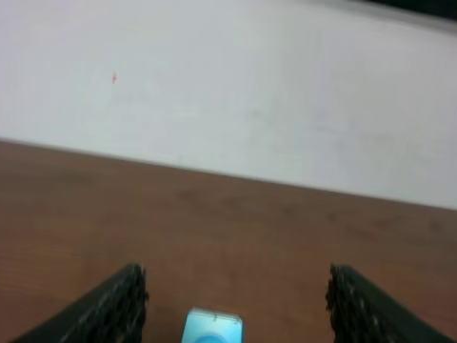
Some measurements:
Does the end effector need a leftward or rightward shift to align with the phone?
Left.
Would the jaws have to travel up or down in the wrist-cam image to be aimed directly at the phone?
Down.
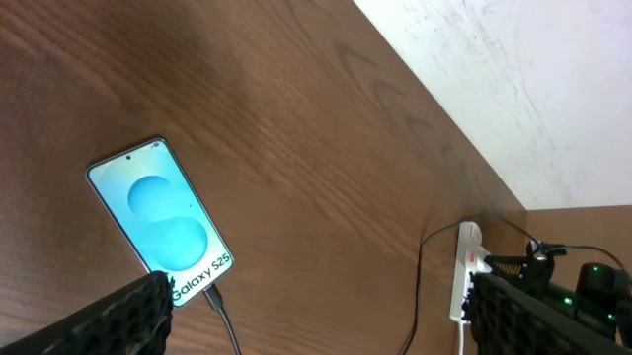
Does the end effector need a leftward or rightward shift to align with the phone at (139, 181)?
Left.
